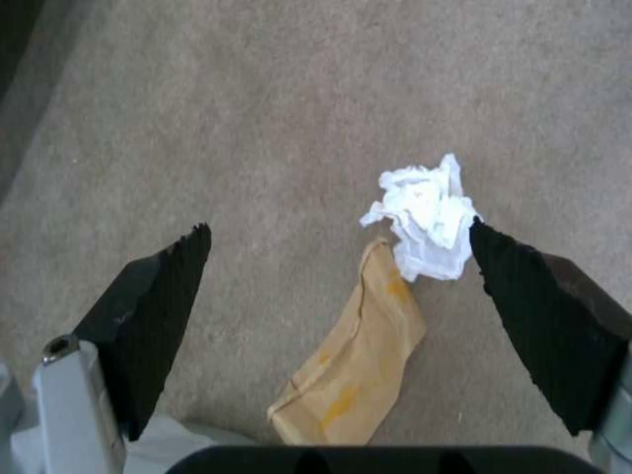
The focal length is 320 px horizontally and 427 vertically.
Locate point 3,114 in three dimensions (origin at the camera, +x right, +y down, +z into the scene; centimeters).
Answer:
(-64.0, -18.8, 65.2)

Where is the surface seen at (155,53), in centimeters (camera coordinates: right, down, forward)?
(-25.6, -21.9, 50.5)

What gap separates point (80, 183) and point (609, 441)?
67.8cm

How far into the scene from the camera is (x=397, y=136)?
0.356 meters

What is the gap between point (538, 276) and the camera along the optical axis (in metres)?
0.089

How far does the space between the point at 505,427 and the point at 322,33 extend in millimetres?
382

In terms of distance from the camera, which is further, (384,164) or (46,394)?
(384,164)

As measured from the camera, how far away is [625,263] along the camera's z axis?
276 millimetres

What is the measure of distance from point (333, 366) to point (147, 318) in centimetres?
24.6

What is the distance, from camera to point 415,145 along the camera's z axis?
0.349m

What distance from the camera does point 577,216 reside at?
29.1 centimetres

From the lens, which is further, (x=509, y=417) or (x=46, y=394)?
(x=509, y=417)

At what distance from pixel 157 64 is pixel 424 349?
1.622 ft

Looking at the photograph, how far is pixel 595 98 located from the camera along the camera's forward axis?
29.2cm

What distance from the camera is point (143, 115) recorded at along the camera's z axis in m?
0.504

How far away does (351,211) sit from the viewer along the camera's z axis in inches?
14.55

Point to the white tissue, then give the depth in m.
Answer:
[426, 214], 0.319 m

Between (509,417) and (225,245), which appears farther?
(225,245)
